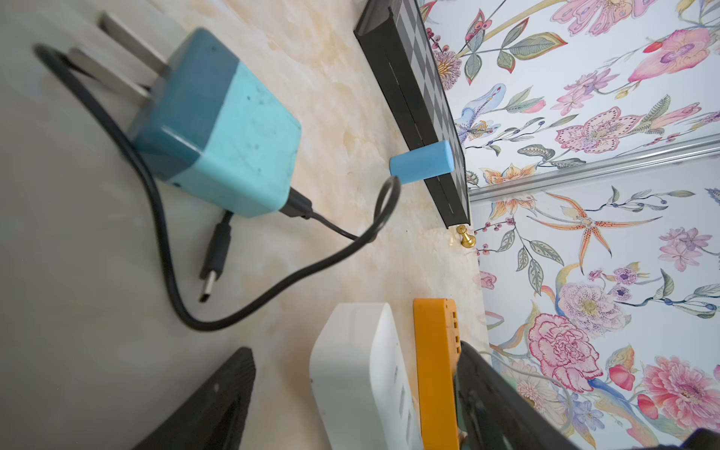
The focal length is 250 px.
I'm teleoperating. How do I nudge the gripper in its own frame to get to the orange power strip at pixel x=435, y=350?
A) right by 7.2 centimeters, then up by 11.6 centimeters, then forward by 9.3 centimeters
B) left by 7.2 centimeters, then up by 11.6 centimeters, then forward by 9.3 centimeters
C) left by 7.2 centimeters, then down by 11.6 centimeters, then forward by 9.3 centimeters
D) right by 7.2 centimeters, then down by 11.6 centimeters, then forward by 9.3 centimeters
D
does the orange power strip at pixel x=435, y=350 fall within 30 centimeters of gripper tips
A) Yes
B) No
A
